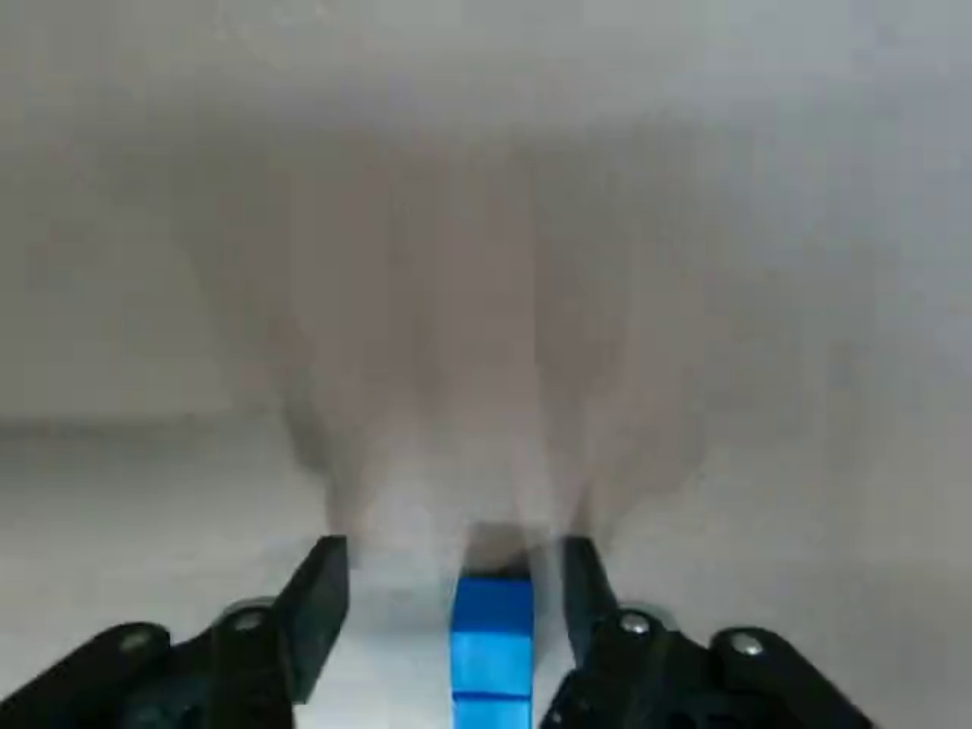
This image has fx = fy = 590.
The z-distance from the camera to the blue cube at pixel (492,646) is 13.7cm.
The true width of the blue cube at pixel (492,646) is 1.9cm.
